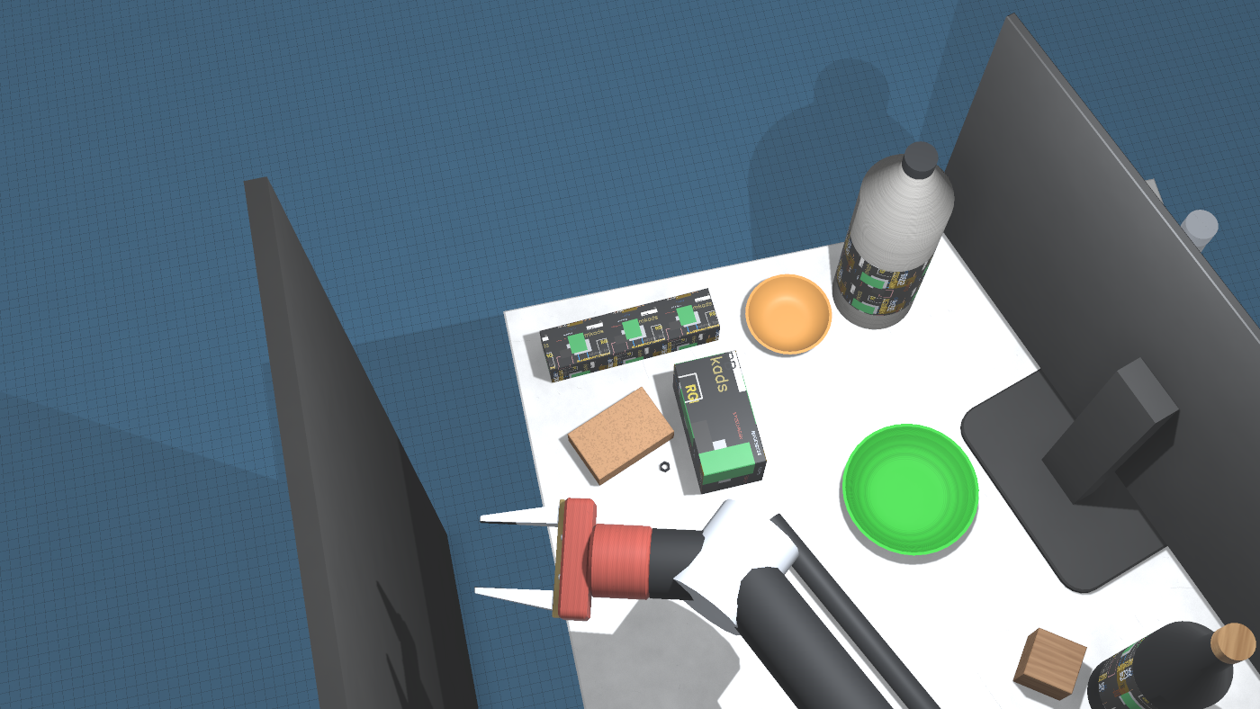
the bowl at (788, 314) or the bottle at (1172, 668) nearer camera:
The bottle
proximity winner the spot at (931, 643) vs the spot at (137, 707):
The spot at (931, 643)
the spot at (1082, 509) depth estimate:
1.56 meters
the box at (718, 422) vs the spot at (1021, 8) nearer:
The box at (718, 422)
